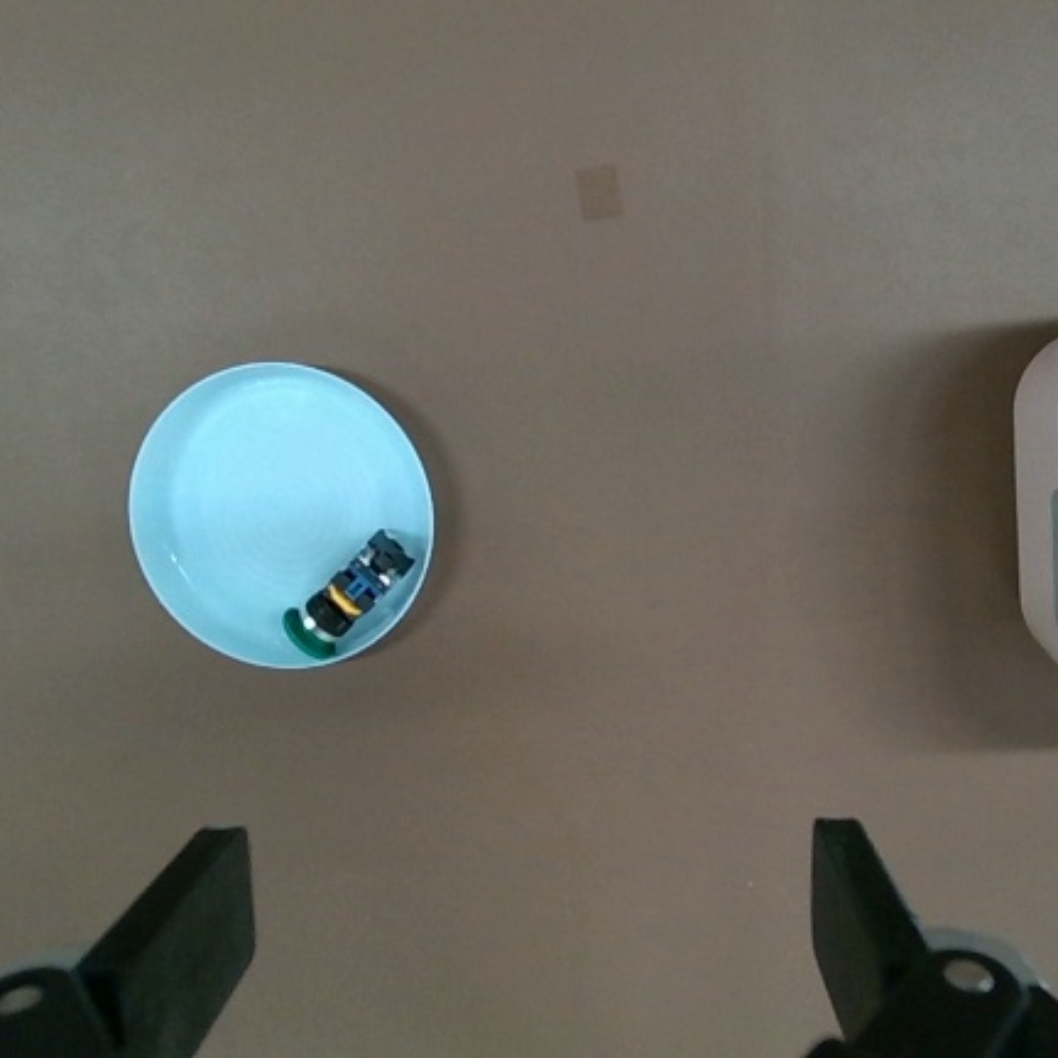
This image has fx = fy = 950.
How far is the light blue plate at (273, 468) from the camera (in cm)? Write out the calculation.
Physical size ≈ 18.3 cm
Opposite edges: (281, 363), (281, 667)
Size in the image = 667 - 363 = 304 px
Depth = focal length × physical size / size in the image = 950 × 18.3 / 304 = 57.2 cm
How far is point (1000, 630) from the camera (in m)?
0.56
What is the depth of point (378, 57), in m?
0.54
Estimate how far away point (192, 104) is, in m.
0.55
